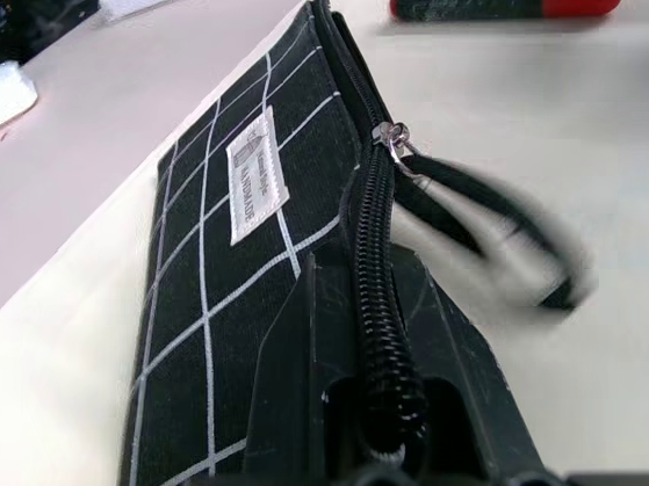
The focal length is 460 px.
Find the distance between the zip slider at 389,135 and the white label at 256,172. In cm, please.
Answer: 6.3 centimeters
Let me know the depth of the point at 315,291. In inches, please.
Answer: 2.9 inches
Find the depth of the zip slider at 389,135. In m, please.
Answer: 0.115 meters
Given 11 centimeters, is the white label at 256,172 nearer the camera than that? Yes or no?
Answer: no
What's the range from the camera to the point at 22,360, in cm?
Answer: 20.7 centimeters
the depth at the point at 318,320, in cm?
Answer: 6.9 centimeters
